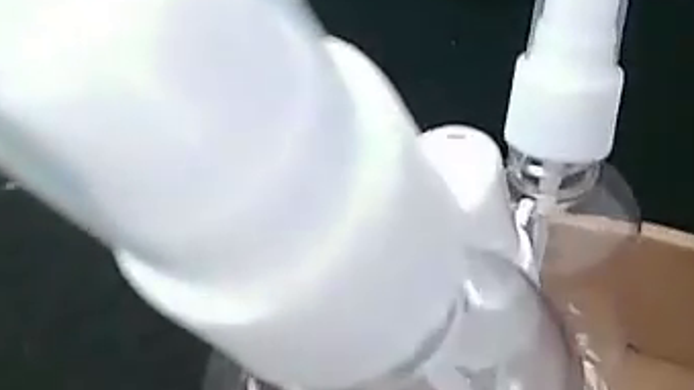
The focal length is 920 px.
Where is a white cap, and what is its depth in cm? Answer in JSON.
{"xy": [566, 84], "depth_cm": 19.3}
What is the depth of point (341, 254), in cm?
7.1
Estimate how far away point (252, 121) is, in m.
0.062
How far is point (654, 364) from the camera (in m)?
0.289
